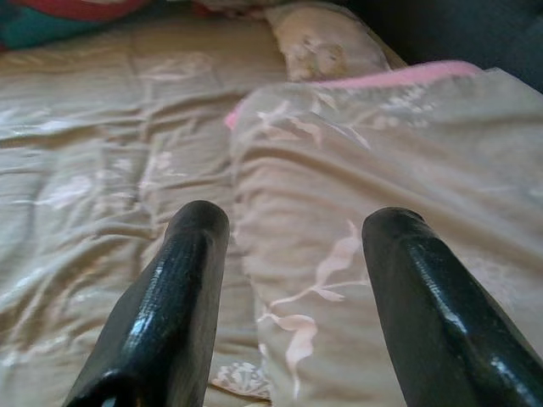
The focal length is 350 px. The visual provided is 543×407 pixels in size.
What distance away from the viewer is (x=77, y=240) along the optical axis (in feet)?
1.36

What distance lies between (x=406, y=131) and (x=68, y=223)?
1.376ft

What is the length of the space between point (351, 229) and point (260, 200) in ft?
0.32

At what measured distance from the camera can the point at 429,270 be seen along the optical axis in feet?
0.22

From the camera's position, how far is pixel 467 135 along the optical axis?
346 mm

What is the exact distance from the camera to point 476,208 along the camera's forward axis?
287 millimetres

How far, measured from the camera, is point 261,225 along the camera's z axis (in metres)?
0.32

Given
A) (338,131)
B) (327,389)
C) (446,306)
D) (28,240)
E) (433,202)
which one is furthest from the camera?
(28,240)

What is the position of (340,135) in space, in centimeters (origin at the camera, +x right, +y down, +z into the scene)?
(7.0, -6.9, 35.3)

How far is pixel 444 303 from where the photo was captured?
0.06 meters

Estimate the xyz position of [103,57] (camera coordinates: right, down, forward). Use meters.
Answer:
(-0.337, -0.289, 0.678)

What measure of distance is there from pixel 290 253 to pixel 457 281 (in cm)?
22.4

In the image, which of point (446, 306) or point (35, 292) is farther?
point (35, 292)

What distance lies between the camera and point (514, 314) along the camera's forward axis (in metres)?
0.23

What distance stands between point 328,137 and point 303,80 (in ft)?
0.86

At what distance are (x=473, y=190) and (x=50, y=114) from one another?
0.62m

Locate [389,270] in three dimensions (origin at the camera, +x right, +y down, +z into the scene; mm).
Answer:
(29, 17, 86)

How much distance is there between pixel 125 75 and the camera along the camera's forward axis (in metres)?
0.63

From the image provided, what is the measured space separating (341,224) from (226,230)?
8.08 inches

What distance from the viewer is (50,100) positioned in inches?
23.11

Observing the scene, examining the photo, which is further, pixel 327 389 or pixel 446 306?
pixel 327 389

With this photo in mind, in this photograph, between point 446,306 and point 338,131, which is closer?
point 446,306

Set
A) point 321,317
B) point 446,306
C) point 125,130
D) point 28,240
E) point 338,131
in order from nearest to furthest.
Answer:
point 446,306 → point 321,317 → point 338,131 → point 28,240 → point 125,130
